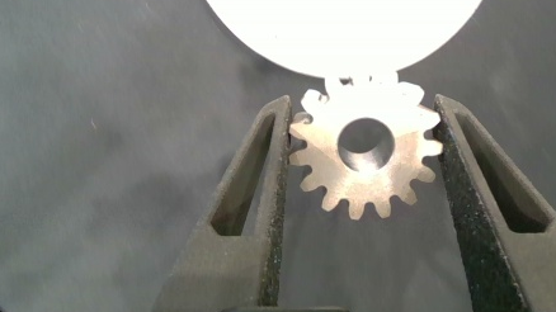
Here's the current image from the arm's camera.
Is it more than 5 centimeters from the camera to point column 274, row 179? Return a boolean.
true
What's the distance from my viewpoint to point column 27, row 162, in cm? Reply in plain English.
The depth of point column 27, row 162 is 21.8 centimeters.
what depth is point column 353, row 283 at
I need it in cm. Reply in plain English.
Relative to the camera, point column 353, row 283 sits at a depth of 21.1 centimeters.
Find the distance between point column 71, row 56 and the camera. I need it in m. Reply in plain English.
The camera is separated from point column 71, row 56 by 0.202 meters.
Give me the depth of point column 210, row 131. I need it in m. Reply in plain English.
The range from the camera to point column 210, row 131 is 0.203 meters.
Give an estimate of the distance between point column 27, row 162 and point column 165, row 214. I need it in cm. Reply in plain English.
From point column 27, row 162 to point column 165, row 214 it is 7.3 centimeters.
